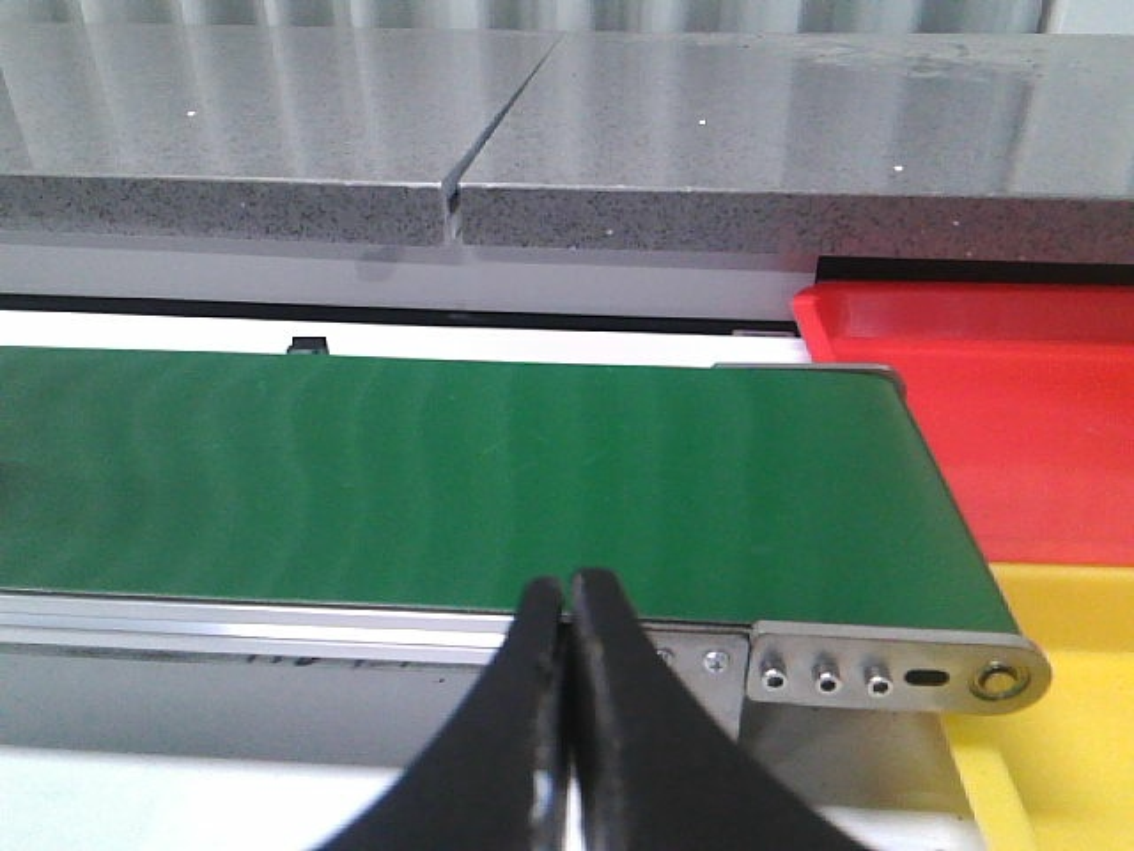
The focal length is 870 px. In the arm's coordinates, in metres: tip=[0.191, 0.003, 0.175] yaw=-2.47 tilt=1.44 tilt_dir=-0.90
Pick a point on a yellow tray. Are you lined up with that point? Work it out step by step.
Yellow tray: pixel (1046, 770)
Where the gripper would land if lowered straight down: below the picture
Gap right in the picture ≈ 0.154 m
Gap up in the picture ≈ 0.107 m
Picture right, in the arm's axes = (cos(yaw), sin(yaw)) = (cos(-2.47), sin(-2.47)) = (-0.783, -0.622)
Picture up, in the arm's axes = (-sin(yaw), cos(yaw)) = (0.622, -0.783)
Move = gap right · picture right + gap up · picture up = 0.154 · (-0.783, -0.622) + 0.107 · (0.622, -0.783) = (-0.054, -0.180) m
Goal = tip + move = (0.191, 0.003) + (-0.054, -0.180) = (0.137, -0.177) m
Distance to move = √((-0.054)² + (-0.180)²) = 0.188 m
Lined up (within 0.02 m)? 0.188 ≥ 0.02, so no
